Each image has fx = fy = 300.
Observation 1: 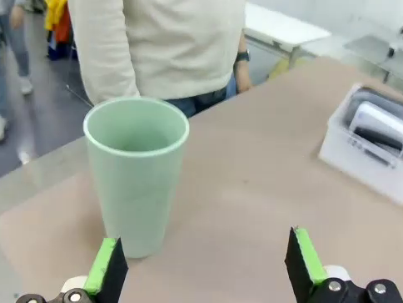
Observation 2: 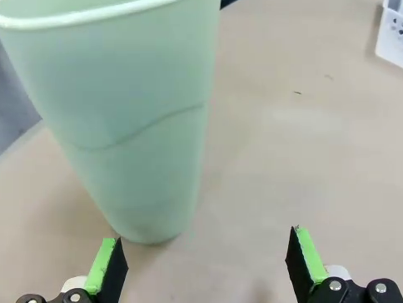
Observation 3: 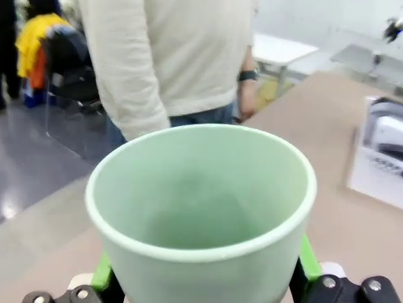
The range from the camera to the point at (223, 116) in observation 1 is 585 mm.
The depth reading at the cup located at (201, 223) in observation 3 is 147 mm.
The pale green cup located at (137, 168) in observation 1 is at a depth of 221 mm.
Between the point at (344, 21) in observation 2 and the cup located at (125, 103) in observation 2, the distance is 456 mm.
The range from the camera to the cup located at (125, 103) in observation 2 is 91 mm.
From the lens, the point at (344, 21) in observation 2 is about 418 mm away.
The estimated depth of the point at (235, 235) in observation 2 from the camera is 202 mm.
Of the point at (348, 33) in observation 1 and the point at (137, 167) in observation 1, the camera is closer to the point at (137, 167) in observation 1.
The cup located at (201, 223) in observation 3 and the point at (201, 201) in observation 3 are 14 mm apart.
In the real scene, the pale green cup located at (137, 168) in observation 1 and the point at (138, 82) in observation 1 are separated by 411 mm, point to point.
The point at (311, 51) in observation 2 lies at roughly 353 mm from the camera.
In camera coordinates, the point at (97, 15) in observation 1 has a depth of 420 mm.
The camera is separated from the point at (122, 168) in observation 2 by 120 mm.
